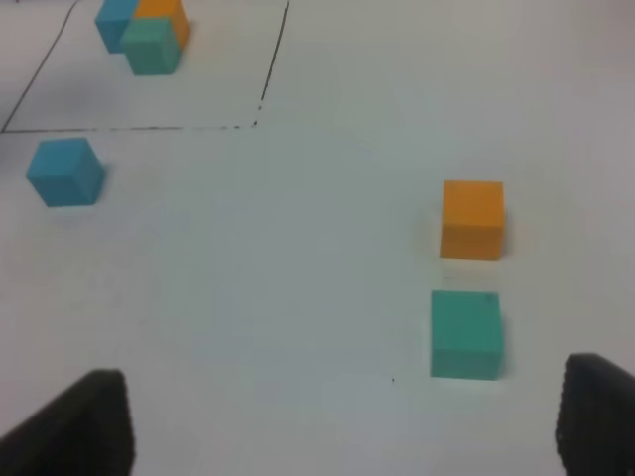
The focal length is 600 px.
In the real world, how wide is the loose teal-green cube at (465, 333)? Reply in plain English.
Somewhere near 1.6 inches.
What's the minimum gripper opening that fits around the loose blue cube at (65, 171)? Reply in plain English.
Just about 2.4 inches.
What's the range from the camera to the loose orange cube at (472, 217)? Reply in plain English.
Close to 16.1 inches.
